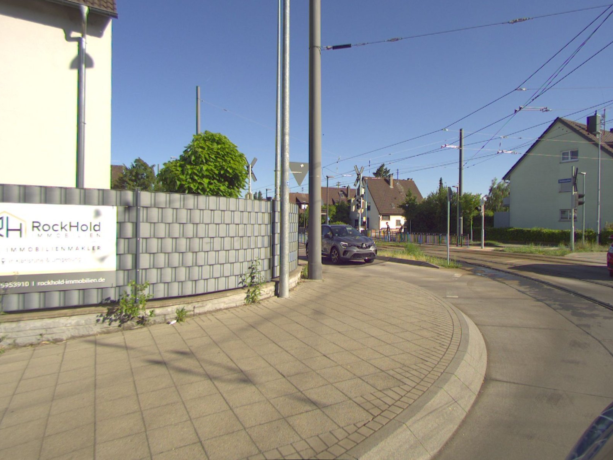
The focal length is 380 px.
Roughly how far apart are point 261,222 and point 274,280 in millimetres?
1061

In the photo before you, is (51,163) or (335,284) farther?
(51,163)

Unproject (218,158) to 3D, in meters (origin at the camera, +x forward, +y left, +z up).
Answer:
(8.74, 2.02, 1.58)

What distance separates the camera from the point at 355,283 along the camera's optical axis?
8549mm

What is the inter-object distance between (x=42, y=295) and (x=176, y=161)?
15.1ft

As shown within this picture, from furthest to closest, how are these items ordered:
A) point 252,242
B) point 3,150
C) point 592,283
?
point 592,283, point 3,150, point 252,242

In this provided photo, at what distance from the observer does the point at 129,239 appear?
16.2 feet

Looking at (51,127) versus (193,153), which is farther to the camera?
(51,127)

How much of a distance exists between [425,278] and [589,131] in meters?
34.4

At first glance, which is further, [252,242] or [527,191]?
[527,191]

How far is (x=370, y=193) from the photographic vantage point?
6574 centimetres

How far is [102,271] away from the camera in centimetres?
481

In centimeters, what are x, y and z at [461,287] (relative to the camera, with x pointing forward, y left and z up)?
(933, -379, -135)

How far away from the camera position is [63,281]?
15.1 feet

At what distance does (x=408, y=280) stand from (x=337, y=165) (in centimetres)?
2259

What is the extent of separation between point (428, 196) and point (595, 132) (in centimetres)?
1694

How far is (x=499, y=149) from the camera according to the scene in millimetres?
21437

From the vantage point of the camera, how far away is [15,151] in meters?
8.89

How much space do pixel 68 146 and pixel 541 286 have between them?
40.3 feet

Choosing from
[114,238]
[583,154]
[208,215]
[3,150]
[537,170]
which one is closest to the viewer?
[114,238]

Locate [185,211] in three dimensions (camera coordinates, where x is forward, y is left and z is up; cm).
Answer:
(540, 172, 26)

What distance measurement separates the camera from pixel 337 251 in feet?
50.9

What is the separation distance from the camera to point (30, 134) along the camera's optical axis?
901cm
